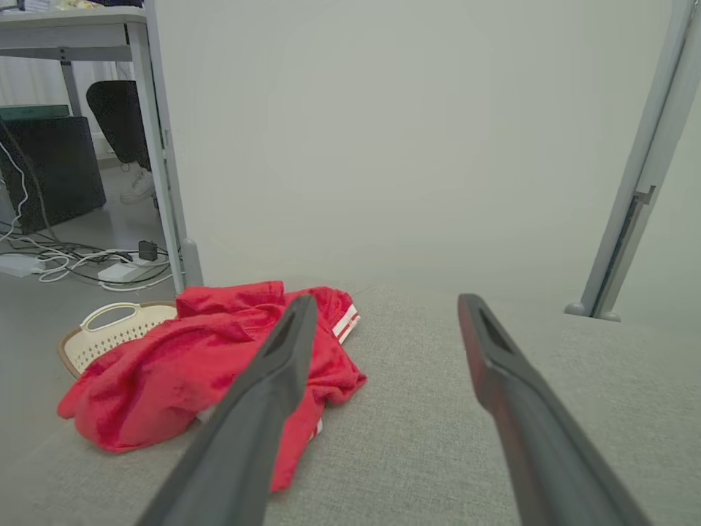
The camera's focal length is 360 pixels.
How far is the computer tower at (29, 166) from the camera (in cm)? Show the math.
Actual size: about 43.3 cm
Opposite edges: (19, 120), (44, 227)
Size in pixels = sqrt((44 - 19)^2 + (227 - 120)^2) = 110 px
Depth = focal length * actual size / size in pixels = 360 * 43.3 / 110 = 141.7 cm
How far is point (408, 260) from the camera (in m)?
0.83
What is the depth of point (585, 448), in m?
0.06
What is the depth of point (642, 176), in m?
0.65
